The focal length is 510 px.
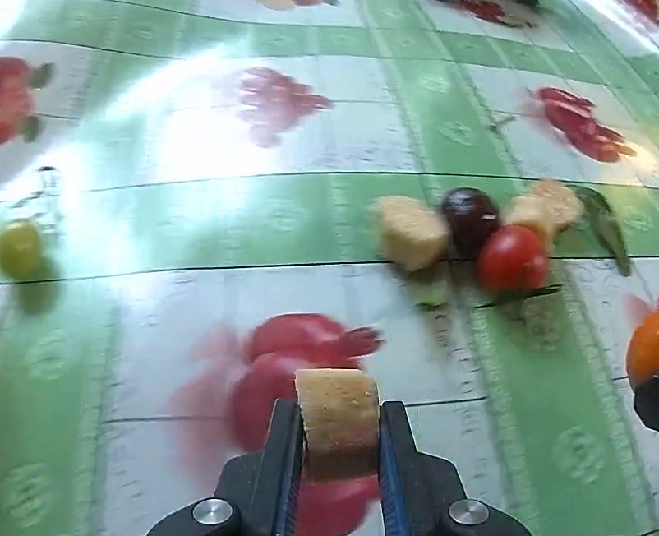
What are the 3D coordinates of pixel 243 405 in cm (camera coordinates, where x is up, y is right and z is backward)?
(-4.9, -3.1, -17.3)

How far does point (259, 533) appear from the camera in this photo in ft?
0.245

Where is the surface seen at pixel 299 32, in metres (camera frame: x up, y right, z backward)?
(0.185, -0.024, -0.367)

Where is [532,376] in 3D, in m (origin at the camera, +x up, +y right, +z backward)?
(-0.043, 0.082, -0.189)

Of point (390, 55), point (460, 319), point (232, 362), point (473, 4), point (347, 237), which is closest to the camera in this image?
point (232, 362)

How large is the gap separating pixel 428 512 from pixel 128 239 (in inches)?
7.39

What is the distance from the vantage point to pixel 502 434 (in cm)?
17.2

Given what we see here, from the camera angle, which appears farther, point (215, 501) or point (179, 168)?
point (179, 168)

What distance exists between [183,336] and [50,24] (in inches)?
10.96

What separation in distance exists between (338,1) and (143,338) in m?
0.363

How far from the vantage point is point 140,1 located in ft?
1.126

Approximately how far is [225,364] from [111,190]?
0.394 ft

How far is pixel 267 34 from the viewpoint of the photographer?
14.19 inches

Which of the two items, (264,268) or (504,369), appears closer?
(504,369)

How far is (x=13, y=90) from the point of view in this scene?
269 mm

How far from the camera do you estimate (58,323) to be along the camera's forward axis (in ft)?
0.620

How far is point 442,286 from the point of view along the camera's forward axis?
21.0cm

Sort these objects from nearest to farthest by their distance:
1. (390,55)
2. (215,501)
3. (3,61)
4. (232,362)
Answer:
(215,501), (232,362), (3,61), (390,55)

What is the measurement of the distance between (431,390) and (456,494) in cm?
9.7

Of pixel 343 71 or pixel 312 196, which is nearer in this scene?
pixel 312 196

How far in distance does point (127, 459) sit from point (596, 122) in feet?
1.183

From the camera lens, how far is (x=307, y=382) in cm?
11.3

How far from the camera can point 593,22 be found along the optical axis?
457mm
